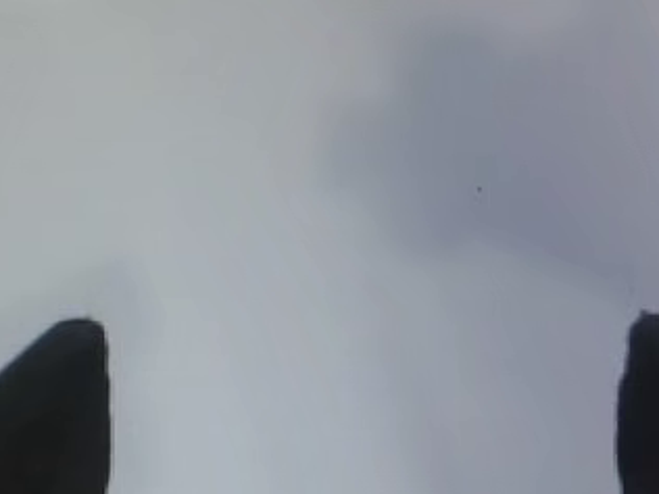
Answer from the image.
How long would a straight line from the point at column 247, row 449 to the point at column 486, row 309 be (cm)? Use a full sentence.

In the real scene, the point at column 247, row 449 and the point at column 486, row 309 are separated by 7.5 cm, point to point.

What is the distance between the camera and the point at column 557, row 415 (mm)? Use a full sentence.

Measured from the camera, the point at column 557, row 415 is 282 mm away.

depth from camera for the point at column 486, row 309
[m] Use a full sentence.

From where the picture was taken, the point at column 486, row 309 is about 0.287 m away.

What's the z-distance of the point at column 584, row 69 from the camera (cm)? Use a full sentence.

The point at column 584, row 69 sits 29.8 cm from the camera.

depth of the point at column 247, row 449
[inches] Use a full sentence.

The range from the camera to the point at column 247, row 449 is 11.1 in.

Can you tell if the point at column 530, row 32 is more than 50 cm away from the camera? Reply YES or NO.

NO

